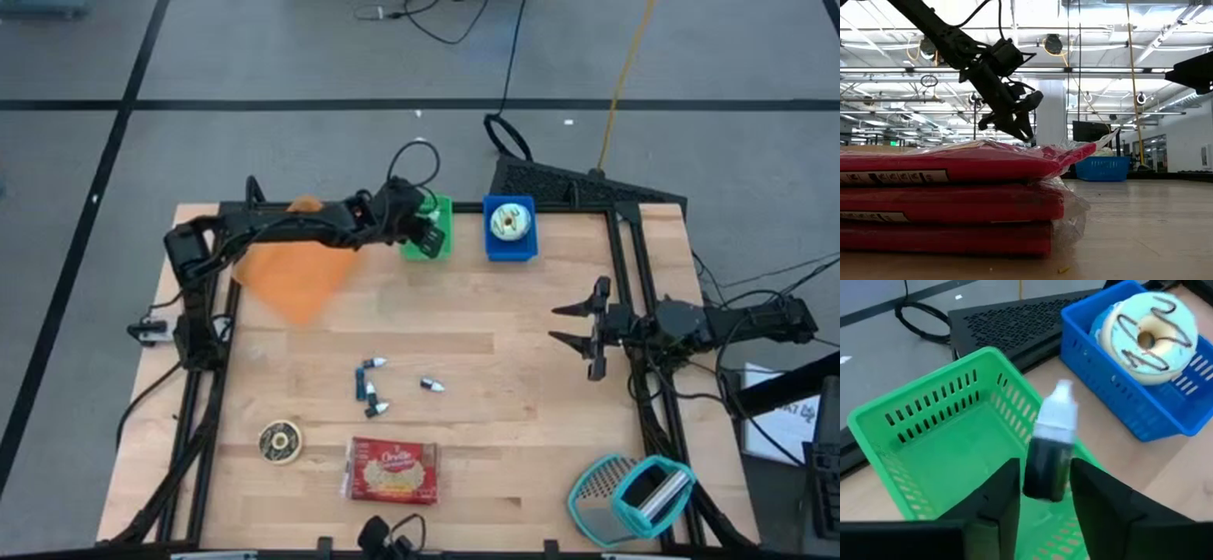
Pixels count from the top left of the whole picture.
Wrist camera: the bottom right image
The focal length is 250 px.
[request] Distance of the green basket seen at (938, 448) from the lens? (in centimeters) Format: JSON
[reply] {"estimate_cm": 20.3}
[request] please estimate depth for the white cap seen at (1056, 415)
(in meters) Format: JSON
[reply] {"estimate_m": 0.102}
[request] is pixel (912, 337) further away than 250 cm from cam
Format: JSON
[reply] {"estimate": false}
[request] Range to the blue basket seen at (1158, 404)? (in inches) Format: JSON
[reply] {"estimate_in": 7.8}
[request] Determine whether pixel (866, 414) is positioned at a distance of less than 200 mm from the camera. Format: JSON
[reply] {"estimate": true}
